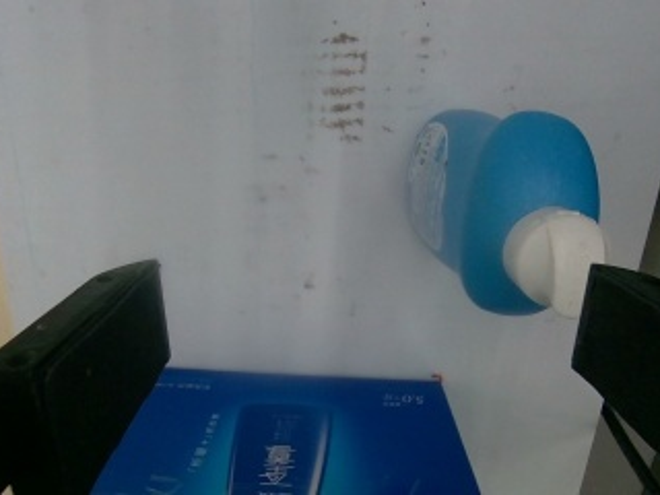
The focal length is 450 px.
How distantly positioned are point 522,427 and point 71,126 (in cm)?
43.9

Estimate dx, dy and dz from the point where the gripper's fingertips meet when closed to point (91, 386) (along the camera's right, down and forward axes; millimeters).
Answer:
(-45, 14, -45)

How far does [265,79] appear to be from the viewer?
31.1 centimetres

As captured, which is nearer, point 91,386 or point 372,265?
point 91,386

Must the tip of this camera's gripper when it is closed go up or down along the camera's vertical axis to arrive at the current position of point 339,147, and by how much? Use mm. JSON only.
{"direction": "up", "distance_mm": 80}

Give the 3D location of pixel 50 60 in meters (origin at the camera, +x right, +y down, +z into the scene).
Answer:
(-0.195, -0.131, 0.308)

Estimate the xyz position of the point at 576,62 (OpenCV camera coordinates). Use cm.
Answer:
(16.9, -12.7, 30.7)

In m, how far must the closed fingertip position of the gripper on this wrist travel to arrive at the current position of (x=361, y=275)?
0.24

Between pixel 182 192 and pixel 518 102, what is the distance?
251 millimetres

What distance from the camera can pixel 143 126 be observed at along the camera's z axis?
32.1 centimetres

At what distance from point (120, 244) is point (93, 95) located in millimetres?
110

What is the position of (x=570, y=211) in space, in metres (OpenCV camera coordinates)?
(0.082, -0.012, 0.153)

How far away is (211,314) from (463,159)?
0.24 meters

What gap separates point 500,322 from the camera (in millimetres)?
363

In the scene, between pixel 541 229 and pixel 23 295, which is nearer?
pixel 541 229

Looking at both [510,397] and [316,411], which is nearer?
[316,411]

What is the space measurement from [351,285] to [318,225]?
5.5cm

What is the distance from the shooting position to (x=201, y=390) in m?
0.35

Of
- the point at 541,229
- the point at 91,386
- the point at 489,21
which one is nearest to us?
the point at 91,386

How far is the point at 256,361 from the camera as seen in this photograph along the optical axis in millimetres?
374

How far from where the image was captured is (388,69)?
1.014ft

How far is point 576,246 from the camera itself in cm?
14.4

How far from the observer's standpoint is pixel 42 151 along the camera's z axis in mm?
326

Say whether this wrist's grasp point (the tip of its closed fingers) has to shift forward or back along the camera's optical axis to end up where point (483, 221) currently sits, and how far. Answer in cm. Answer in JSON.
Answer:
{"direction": "forward", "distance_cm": 5.9}

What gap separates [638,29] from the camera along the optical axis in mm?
301

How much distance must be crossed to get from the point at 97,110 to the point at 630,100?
37.7cm

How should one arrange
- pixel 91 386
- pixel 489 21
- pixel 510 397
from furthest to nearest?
pixel 510 397
pixel 489 21
pixel 91 386
